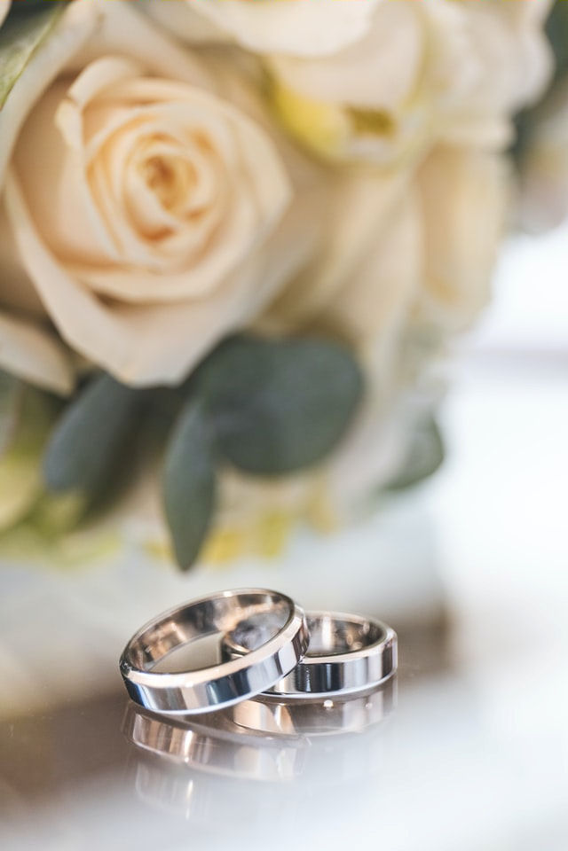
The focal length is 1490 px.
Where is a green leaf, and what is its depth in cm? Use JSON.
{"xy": [189, 483], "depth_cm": 22.8}
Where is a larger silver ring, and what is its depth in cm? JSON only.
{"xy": [224, 672], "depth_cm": 17.8}
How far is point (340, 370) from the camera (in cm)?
24.2
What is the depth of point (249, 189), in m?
0.222
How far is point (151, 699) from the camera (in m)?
0.180
